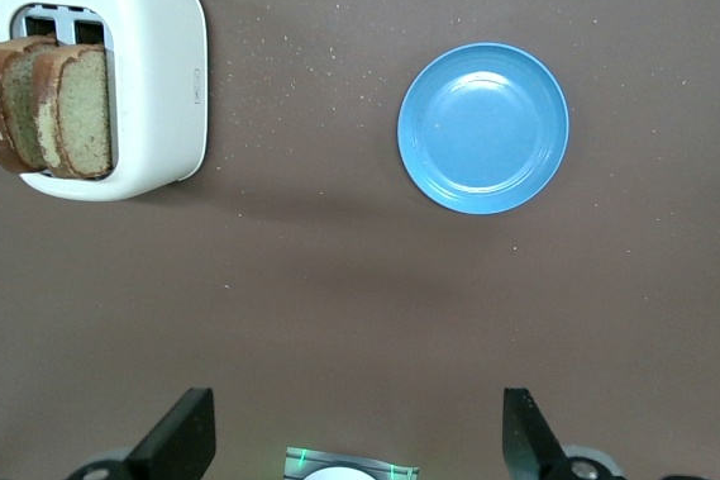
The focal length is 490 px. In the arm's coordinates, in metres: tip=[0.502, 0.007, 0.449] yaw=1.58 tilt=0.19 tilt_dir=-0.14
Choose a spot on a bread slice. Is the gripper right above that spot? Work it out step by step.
Bread slice: at (71, 109)
Going straight down, the gripper lands at: (393, 161)
Offset right in the image ~ -0.247 m
Offset up in the image ~ 0.083 m
Image right, in the arm's axes = (cos(yaw), sin(yaw)) = (cos(1.58), sin(1.58)) = (-0.009, 1.000)
Image up, in the arm's axes = (-sin(yaw), cos(yaw)) = (-1.000, -0.009)
Move = offset right * image right + offset up * image up = -0.247 * (-0.009, 1.000) + 0.083 * (-1.000, -0.009) = (-0.081, -0.248) m
Goal = tip + move = (0.502, 0.007) + (-0.081, -0.248) = (0.421, -0.241) m
Distance to move = sqrt((-0.081)**2 + (-0.248)**2) = 0.261 m
Lined up (within 0.02 m)? 0.261 >= 0.02, so no
